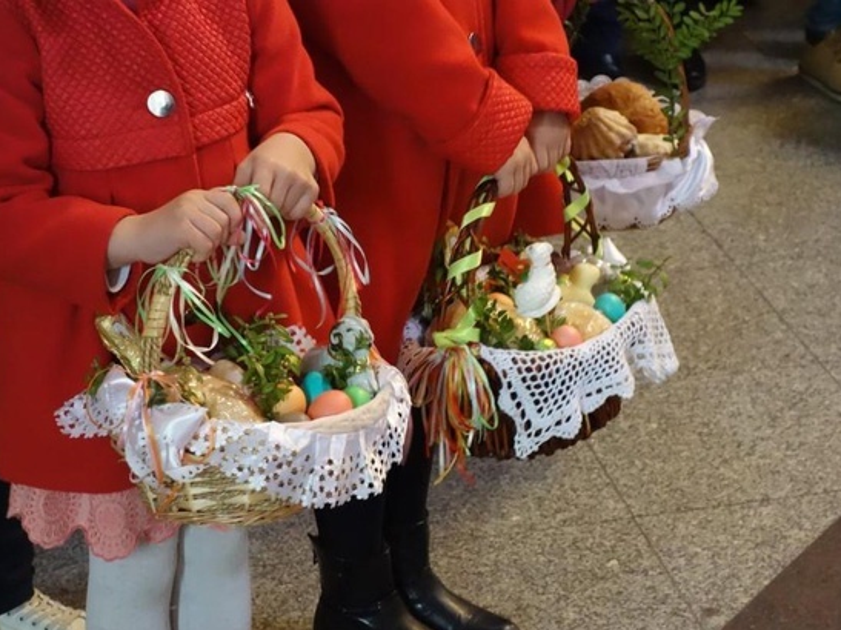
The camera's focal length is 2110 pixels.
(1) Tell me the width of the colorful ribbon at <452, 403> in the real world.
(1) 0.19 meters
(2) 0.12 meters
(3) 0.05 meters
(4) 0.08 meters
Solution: (4) 0.08 meters
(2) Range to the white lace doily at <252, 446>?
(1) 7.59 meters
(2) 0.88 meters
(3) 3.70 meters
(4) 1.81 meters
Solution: (4) 1.81 meters
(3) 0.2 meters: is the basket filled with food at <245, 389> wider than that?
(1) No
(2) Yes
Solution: (2) Yes
